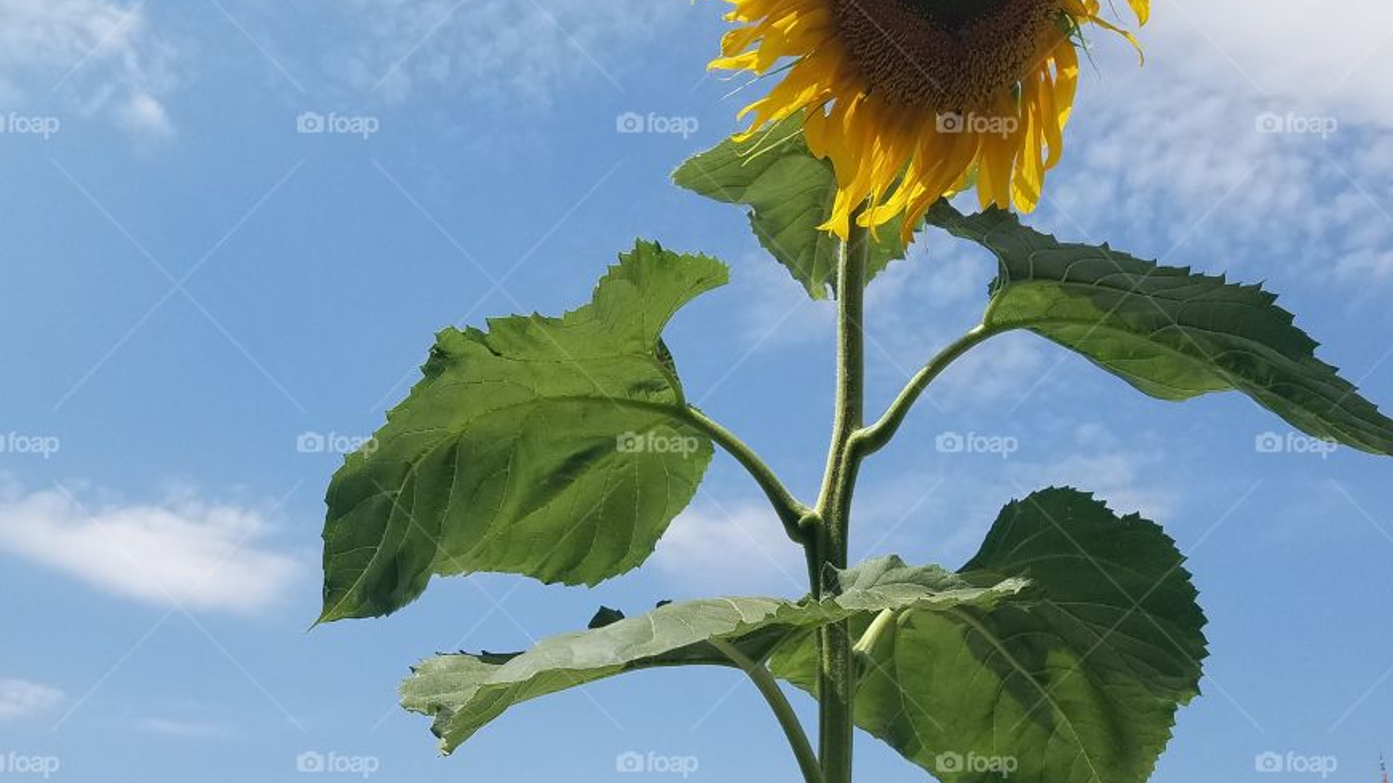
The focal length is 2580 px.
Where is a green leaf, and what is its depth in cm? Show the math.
Location: (676, 644)
Edges: (406, 699), (1013, 582)
Span in the image = √((1013 - 406)² + (699 - 582)²) = 618 px
True span ≈ 31.9 cm
Distance = focal length × true span / span in the image = 2580 × 31.9 / 618 = 133.2 cm
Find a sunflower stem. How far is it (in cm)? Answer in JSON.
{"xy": [837, 644], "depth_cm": 139.0}
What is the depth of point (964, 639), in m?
1.438
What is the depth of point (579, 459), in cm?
142.4
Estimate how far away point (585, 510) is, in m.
1.434
